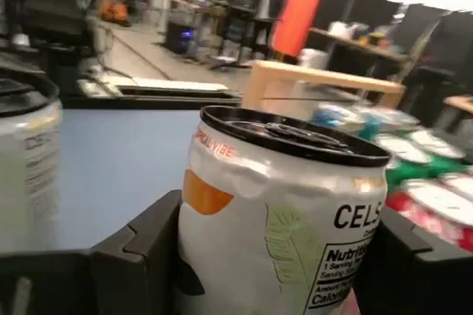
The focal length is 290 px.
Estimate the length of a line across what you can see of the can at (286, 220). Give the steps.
True size ≈ 5.0 cm
Edge pixels: (181, 207), (374, 231)
Size in the image = √((374 - 181)² + (231 - 207)²) = 194 px
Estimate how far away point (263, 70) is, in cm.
26.1
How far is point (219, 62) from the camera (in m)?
4.435
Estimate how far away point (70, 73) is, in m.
0.451
